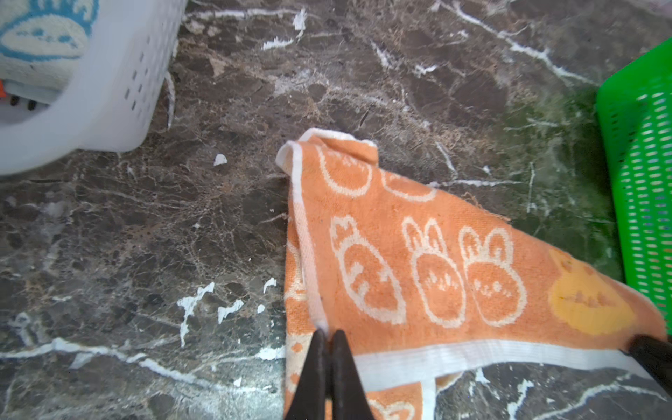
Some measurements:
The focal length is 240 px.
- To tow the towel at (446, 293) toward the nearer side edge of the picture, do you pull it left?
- No
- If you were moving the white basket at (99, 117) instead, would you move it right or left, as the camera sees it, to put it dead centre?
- Right
